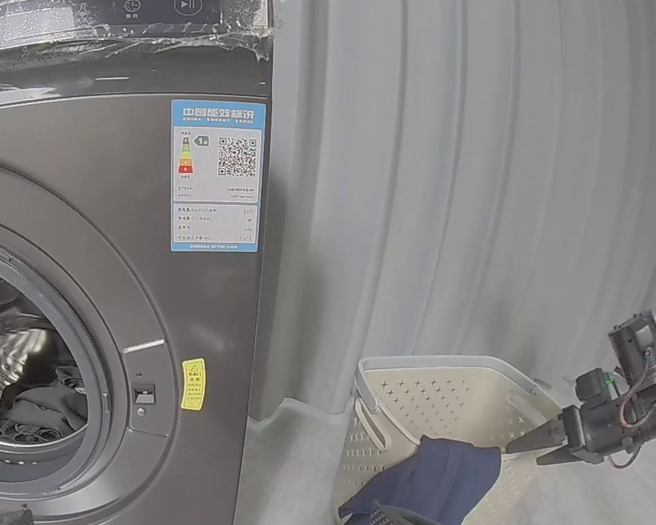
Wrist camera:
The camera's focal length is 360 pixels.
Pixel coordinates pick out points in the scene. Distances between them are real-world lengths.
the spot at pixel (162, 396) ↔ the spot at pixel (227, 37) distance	296 millimeters
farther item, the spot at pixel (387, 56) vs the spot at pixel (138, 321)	the spot at pixel (387, 56)
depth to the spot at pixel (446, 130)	932 millimeters
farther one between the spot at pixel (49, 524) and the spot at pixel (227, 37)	the spot at pixel (49, 524)
